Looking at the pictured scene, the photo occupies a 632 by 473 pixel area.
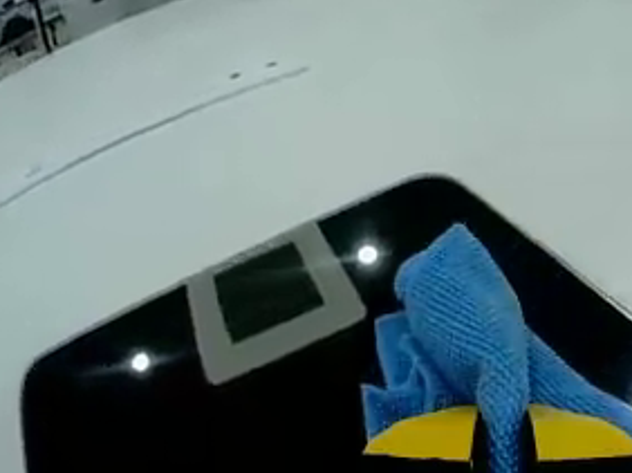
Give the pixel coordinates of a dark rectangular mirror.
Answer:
[196,436]

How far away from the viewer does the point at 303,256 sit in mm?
197

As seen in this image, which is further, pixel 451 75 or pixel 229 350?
pixel 451 75

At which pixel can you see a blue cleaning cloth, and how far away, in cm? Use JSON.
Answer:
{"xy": [469, 346], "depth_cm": 11.1}

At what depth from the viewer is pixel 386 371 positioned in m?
0.131

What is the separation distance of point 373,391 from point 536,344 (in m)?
0.047

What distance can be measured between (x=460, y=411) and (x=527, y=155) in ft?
0.548

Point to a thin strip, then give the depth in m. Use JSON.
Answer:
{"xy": [151, 128], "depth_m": 0.355}

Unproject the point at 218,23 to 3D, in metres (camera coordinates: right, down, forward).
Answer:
(-0.147, -0.268, 0.579)

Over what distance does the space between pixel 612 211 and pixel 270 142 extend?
0.200 metres

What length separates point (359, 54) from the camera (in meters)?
0.376

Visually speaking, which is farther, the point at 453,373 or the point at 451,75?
the point at 451,75

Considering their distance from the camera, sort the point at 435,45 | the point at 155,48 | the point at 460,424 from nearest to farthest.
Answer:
the point at 460,424, the point at 435,45, the point at 155,48

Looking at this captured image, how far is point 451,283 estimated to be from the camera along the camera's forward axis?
0.125m

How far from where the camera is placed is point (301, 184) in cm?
24.7

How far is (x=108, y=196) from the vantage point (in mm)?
292

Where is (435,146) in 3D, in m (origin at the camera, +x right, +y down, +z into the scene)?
(0.064, -0.048, 0.247)

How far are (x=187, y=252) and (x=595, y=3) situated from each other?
48.3 centimetres

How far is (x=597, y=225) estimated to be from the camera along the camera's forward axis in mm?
175

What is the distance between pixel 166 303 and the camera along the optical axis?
0.196 meters
